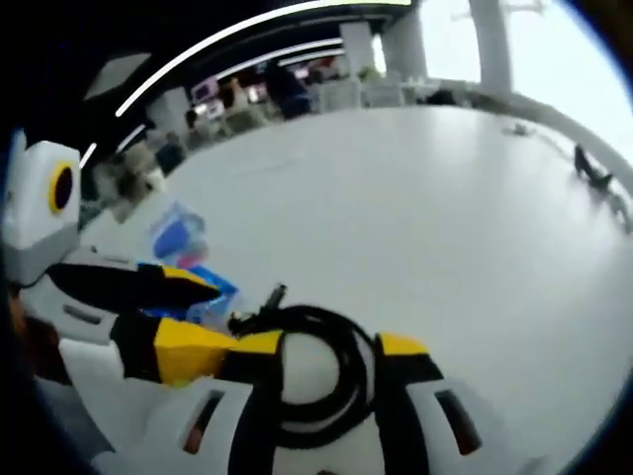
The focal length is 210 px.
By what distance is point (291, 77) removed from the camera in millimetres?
1886

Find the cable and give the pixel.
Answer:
(309, 368)

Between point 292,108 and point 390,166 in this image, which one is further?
point 292,108

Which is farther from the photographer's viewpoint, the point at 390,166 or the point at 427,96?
the point at 427,96

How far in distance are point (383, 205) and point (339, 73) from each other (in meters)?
5.394

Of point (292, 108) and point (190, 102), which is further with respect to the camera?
point (190, 102)

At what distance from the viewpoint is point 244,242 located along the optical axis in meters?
0.254

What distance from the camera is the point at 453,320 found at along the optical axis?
0.444ft

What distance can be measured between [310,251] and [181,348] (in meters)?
0.165

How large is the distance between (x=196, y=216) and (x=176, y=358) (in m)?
0.328

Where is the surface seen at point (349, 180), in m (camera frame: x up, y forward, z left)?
(0.095, 0.314, -0.037)

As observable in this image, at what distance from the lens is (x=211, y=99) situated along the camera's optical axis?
95.05 inches

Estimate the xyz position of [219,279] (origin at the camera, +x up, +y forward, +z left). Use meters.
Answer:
(-0.041, 0.206, 0.117)

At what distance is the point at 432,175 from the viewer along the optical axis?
28.7cm

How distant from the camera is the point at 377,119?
0.609 m

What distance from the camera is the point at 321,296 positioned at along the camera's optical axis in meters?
0.179

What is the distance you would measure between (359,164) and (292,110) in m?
2.366

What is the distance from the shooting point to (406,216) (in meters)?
0.232
